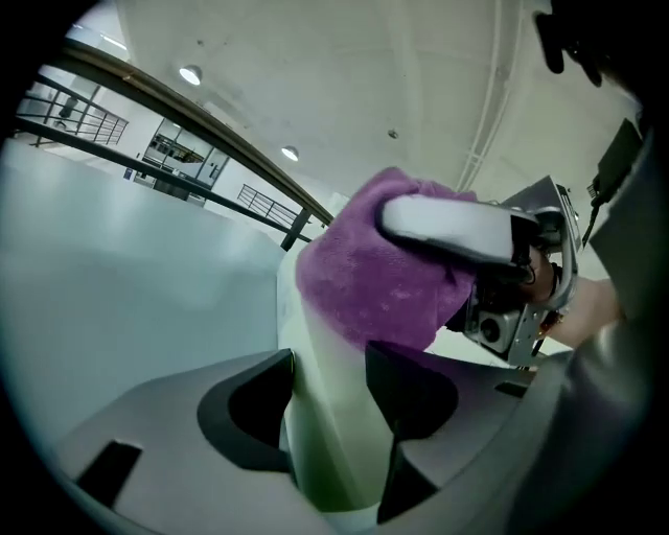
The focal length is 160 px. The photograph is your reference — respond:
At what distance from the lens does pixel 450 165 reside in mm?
2390

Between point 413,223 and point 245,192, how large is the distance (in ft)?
22.592

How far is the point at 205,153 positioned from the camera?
4.233 meters

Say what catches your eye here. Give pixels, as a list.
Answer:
- cloth (387, 281)

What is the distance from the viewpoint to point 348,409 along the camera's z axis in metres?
0.077

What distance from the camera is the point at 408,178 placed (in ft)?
0.298

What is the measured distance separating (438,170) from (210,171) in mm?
7684

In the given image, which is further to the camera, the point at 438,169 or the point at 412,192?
the point at 438,169

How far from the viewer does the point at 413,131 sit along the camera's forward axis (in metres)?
2.164

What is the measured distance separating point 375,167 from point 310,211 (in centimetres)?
364.2

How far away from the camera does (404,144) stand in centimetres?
260.4

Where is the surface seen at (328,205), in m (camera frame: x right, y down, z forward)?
(-0.155, -1.865, 4.529)

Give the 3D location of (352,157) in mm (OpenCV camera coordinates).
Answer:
(494, -2903, 3639)

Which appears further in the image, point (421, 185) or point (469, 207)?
point (421, 185)

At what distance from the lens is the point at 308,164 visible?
4296mm

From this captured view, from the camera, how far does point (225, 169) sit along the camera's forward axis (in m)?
5.000

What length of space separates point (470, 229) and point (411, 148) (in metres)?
3.832

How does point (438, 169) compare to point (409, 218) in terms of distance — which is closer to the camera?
point (409, 218)
